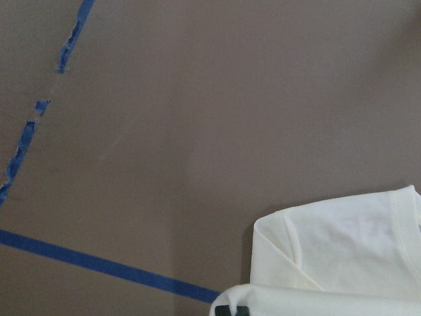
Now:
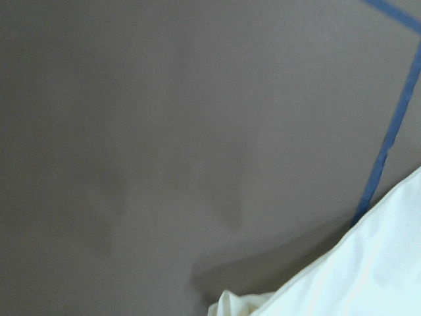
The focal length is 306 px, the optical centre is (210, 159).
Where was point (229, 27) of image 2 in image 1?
out of view
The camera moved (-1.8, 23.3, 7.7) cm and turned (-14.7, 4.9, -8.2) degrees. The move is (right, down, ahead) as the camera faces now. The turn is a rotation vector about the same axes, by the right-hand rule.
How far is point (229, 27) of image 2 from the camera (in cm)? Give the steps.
Same point in image 1: out of view, so can't triangulate
Estimated depth ≈ 19.6 cm
